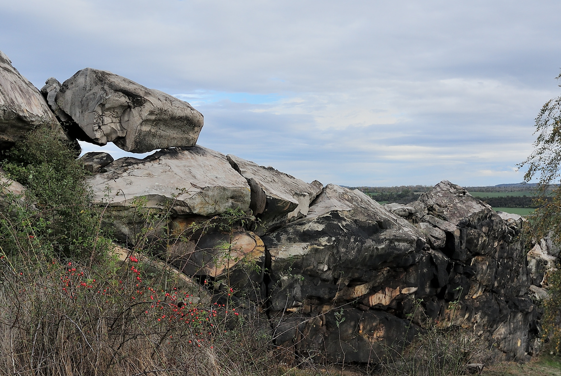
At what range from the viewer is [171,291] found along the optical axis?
6086 millimetres

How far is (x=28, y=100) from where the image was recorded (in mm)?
10743

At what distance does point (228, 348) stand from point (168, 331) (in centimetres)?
160

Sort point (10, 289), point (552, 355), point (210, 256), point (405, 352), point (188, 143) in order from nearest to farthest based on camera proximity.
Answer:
1. point (10, 289)
2. point (210, 256)
3. point (188, 143)
4. point (405, 352)
5. point (552, 355)

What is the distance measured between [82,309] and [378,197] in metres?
22.2

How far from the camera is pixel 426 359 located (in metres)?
8.30

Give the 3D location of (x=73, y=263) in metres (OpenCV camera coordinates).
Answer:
(-2.75, 1.00, 6.40)

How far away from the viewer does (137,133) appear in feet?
37.9

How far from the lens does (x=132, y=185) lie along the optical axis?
10.4 metres

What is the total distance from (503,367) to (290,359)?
46.2ft

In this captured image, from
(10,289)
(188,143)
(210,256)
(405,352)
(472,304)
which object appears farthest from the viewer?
(472,304)

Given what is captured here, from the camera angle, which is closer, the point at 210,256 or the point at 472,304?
the point at 210,256

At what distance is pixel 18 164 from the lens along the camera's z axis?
33.9 ft

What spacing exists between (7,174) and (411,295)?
11.3m

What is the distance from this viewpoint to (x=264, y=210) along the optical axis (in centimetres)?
1192

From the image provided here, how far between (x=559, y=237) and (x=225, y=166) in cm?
1210

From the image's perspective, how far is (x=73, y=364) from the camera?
14.0 feet

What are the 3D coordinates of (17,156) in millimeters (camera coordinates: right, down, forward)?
(-5724, -706, 10405)

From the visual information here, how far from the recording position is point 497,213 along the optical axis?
20118 millimetres

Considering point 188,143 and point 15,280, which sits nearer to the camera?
point 15,280

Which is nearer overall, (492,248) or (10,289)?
(10,289)

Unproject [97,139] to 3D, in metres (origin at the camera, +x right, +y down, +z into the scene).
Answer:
(-4.45, -1.18, 11.53)

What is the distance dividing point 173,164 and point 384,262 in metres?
6.52
